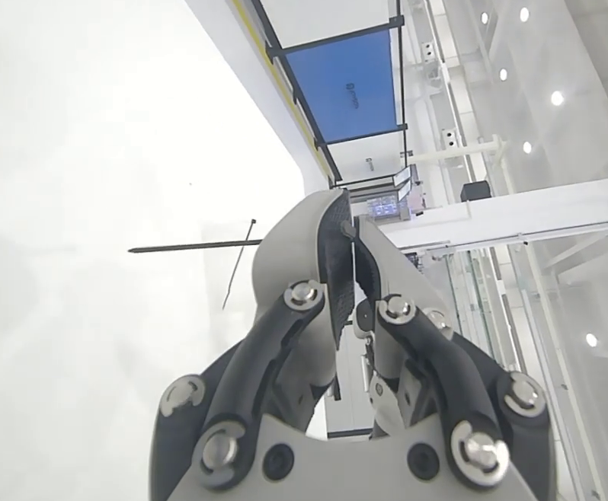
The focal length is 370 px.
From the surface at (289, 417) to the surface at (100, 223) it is 22.4 centimeters.
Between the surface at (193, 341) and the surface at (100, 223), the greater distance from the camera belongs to the surface at (193, 341).
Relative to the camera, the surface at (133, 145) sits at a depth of 29.3 centimeters.
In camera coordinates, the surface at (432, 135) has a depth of 438.6 centimeters.
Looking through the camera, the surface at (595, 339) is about 350.9 centimeters away.
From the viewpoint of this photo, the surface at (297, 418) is 9.0 centimeters away.
